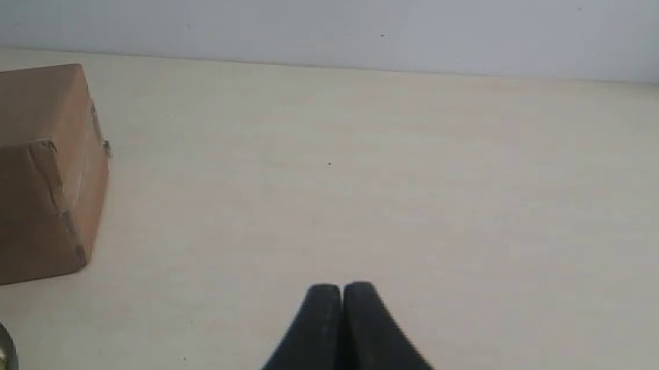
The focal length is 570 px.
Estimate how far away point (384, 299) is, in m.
0.37
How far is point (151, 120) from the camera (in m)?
0.59
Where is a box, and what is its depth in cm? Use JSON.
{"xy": [21, 172], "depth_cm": 35.4}
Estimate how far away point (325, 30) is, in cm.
66.2
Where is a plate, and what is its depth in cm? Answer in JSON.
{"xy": [8, 357], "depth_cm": 32.5}
